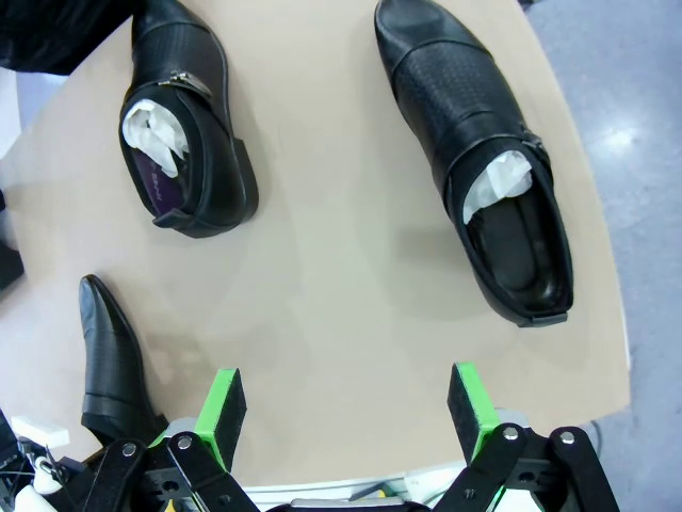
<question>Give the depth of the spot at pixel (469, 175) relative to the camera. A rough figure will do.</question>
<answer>About 0.21 meters.</answer>
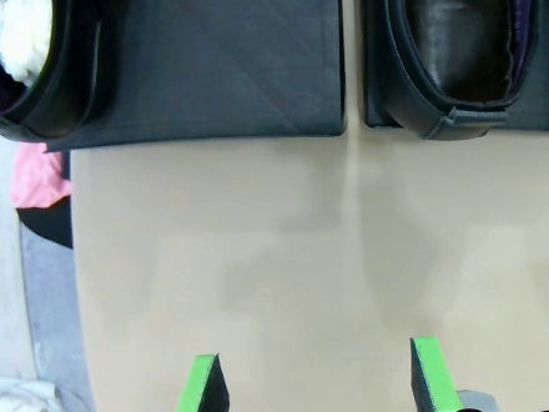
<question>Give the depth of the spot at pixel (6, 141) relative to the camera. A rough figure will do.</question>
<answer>About 1.43 meters.</answer>
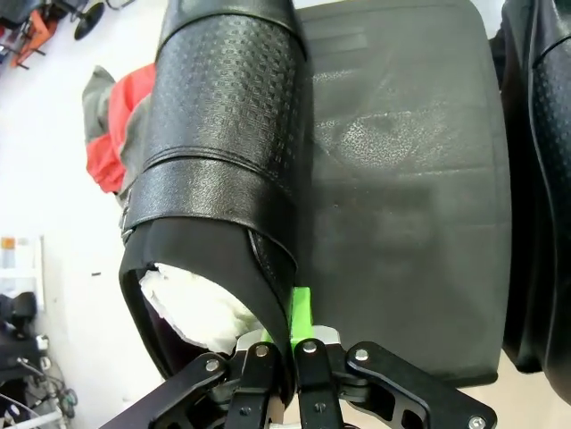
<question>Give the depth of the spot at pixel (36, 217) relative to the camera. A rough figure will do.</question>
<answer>About 1.82 meters.</answer>
